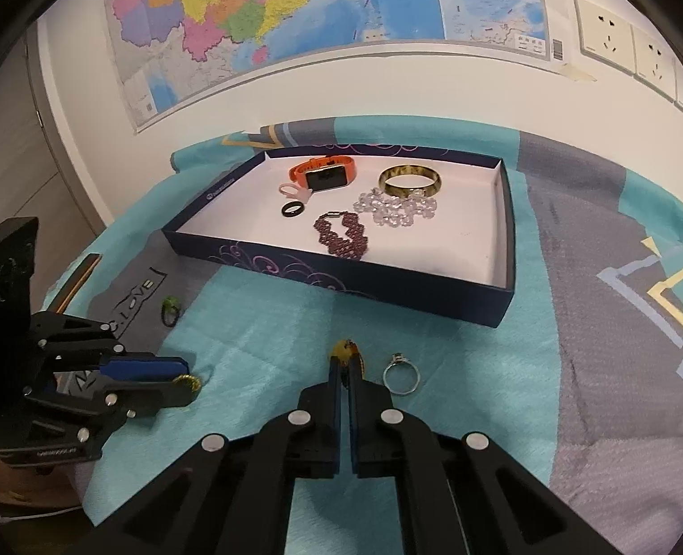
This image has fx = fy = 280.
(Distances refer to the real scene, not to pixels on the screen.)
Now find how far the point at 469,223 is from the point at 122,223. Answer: 0.538 m
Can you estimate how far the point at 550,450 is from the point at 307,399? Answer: 0.116 m
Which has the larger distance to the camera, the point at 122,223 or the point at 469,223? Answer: the point at 122,223
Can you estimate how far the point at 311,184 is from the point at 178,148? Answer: 0.501 m
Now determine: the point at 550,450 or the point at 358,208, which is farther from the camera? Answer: the point at 358,208
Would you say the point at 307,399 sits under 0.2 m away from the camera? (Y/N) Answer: Y
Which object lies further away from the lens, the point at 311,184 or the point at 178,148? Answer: the point at 178,148
